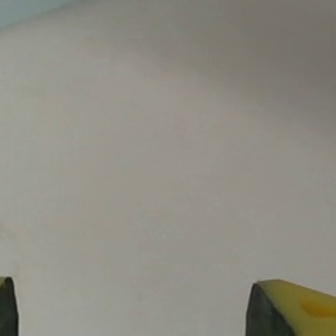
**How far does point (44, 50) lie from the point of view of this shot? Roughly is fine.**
approximately 22 centimetres

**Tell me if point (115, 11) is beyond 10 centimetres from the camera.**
yes

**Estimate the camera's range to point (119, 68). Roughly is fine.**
approximately 23 centimetres

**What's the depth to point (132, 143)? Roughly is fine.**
approximately 23 centimetres

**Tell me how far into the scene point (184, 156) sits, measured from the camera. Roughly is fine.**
approximately 23 centimetres

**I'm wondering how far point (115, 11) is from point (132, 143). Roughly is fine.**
approximately 5 centimetres

